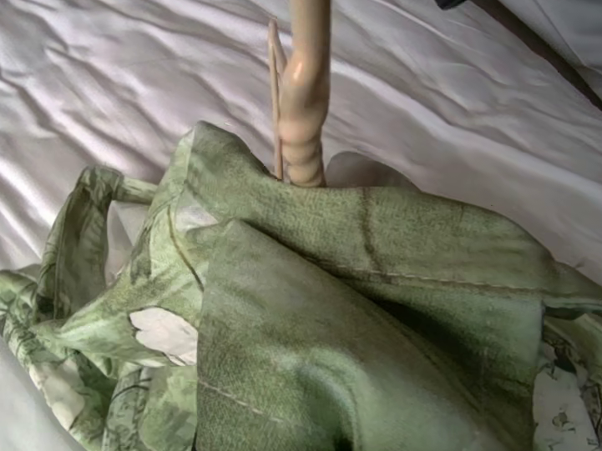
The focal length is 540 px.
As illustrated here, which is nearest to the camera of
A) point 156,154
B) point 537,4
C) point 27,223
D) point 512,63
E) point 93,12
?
point 27,223

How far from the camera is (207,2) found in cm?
53.8

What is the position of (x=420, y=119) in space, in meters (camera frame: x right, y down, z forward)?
(0.109, -0.098, 0.521)

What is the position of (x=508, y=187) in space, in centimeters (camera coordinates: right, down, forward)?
(18.3, -3.3, 50.3)

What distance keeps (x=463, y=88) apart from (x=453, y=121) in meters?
0.053

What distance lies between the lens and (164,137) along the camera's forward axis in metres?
0.436

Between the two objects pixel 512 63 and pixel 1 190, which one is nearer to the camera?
pixel 1 190

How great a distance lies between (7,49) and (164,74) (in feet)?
0.441

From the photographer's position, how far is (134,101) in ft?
1.475

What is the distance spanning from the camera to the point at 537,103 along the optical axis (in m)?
0.579

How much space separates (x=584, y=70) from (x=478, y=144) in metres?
0.803

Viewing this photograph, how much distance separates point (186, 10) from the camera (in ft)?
1.719

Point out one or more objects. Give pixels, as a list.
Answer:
- cloth (368, 297)

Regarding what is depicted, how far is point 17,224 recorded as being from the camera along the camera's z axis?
1.186ft

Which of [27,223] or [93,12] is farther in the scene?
[93,12]

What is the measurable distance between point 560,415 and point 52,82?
18.07 inches

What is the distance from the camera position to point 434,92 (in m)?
0.553

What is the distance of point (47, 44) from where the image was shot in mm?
461
